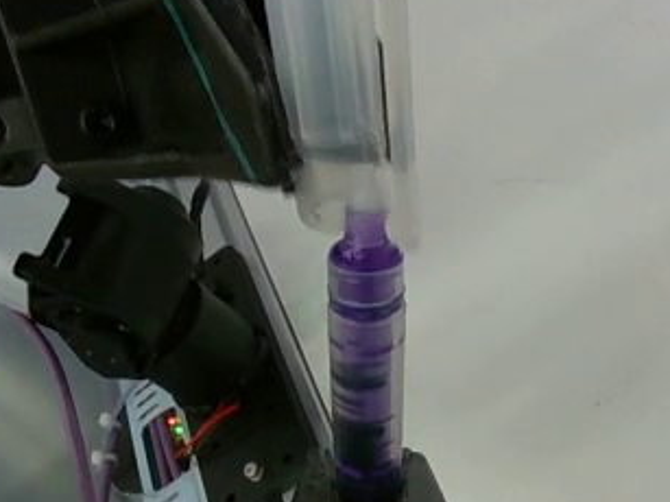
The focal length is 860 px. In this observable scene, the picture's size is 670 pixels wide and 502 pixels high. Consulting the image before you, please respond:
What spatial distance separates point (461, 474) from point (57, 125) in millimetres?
308

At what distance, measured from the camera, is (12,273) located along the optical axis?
0.410m

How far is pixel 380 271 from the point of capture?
101mm

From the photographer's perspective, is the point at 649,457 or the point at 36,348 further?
the point at 36,348

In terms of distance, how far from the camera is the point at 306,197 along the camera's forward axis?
0.099 metres

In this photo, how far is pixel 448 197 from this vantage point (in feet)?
1.694

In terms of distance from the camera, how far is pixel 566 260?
1.447 ft

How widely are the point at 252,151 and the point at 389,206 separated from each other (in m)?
0.018

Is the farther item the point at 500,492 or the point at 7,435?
the point at 7,435

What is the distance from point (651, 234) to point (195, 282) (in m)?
0.242

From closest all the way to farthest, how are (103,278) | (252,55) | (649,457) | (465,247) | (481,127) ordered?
1. (252,55)
2. (649,457)
3. (103,278)
4. (465,247)
5. (481,127)

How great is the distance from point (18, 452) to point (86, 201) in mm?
269

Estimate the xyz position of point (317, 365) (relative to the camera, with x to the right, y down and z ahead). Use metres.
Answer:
(-0.010, 0.067, 0.498)

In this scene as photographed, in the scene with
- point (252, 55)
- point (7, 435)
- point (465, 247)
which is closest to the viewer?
point (252, 55)

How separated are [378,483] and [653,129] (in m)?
0.394

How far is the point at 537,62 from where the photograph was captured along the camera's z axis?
54.4 cm

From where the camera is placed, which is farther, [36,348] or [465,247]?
[36,348]

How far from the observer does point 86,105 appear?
5.45 inches

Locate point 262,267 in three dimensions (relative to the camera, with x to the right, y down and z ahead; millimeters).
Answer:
(-47, 12, 575)

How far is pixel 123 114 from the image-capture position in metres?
0.136

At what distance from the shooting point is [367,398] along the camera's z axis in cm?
10.9

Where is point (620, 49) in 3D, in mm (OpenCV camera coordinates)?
(169, -118, 509)

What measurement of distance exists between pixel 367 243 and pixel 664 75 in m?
0.430
